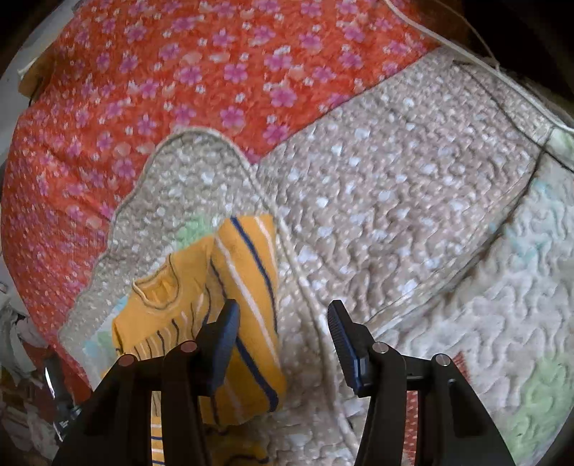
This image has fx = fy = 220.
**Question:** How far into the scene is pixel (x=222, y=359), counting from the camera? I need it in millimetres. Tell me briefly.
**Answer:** Looks like 80 mm.

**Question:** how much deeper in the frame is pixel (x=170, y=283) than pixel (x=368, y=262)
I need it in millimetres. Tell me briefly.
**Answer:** by 142 mm

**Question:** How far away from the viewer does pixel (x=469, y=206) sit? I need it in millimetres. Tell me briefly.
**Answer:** Roughly 137 mm from the viewpoint.

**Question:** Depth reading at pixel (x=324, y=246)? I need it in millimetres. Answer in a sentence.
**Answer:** The depth is 191 mm.

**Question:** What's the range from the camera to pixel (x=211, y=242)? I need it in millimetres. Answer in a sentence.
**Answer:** I'd say 253 mm.

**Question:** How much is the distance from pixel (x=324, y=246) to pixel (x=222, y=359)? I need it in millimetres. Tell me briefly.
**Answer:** Approximately 135 mm.

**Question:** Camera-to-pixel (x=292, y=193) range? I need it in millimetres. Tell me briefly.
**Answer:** Maybe 227 mm.

